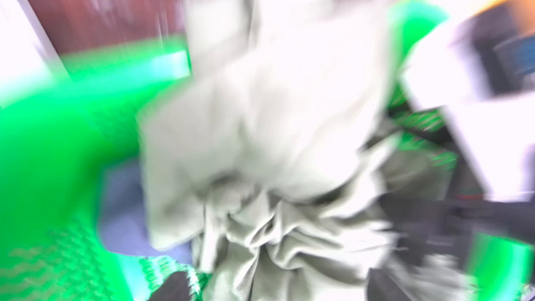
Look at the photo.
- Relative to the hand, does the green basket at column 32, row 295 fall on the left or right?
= left
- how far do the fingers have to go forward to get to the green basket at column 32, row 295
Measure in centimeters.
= 1.7
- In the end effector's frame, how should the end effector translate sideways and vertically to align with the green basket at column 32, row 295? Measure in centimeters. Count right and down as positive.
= -12.3, 3.3
